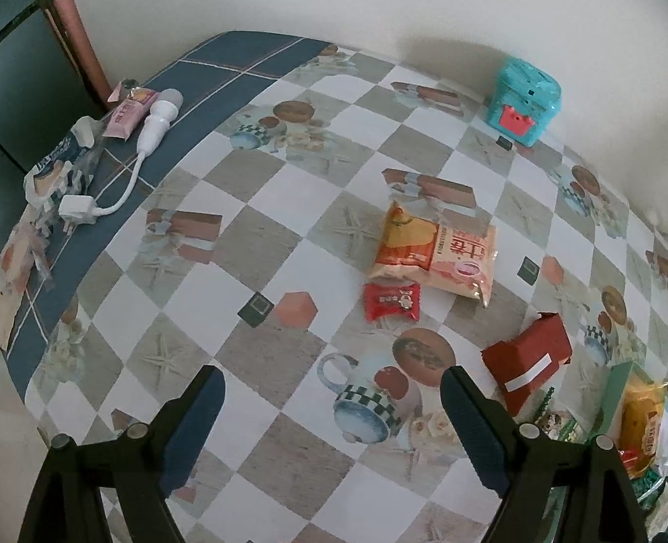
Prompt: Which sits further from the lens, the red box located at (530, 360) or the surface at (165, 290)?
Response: the surface at (165, 290)

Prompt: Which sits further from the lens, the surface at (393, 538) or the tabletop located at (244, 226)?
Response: the tabletop located at (244, 226)

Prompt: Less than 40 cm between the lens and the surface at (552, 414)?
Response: yes

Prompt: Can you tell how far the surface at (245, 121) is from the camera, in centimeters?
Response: 31.8 cm

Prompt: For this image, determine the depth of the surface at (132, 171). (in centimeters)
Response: 29.7 cm

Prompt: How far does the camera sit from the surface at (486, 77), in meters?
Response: 0.321 m

